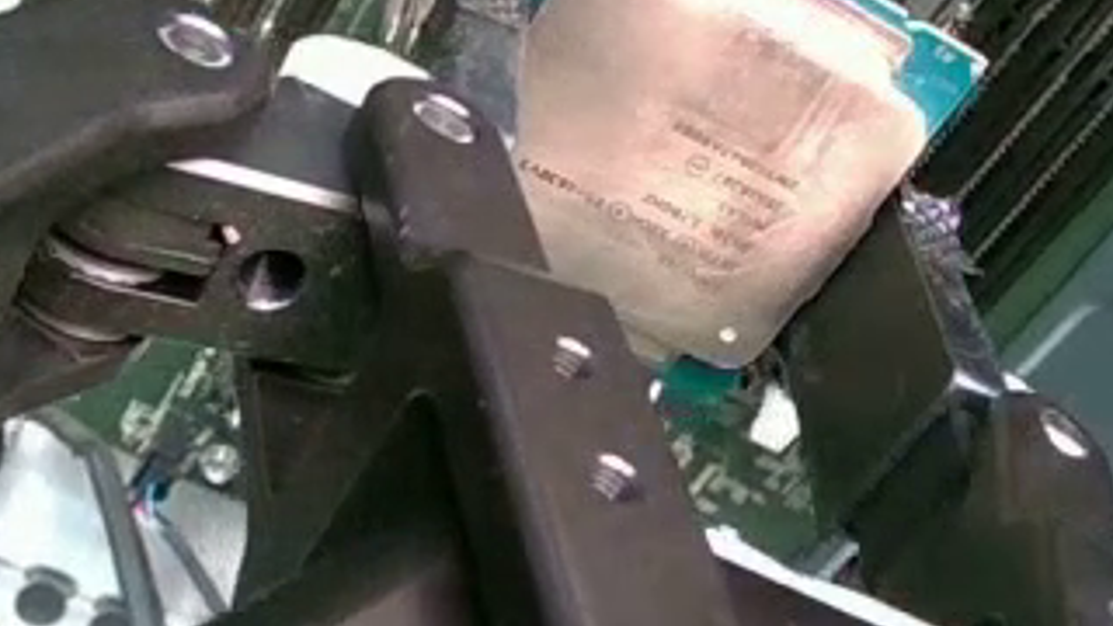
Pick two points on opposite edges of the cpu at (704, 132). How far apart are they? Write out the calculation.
Real size ≈ 4.3 cm
Edge pixels: (522, 11), (858, 235)
Apparent size = √((858 - 522)² + (235 - 11)²) = 404 px
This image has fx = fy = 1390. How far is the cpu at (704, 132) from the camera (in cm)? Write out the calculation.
Depth = focal length × real size / apparent size = 1390 × 4.3 / 404 = 14.8 cm
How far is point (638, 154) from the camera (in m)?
0.14
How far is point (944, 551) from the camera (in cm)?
11.2
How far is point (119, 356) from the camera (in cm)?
10.1
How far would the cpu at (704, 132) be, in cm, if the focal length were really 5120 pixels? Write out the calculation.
Depth = focal length × real size / apparent size = 5120 × 4.3 / 404 = 54.5 cm
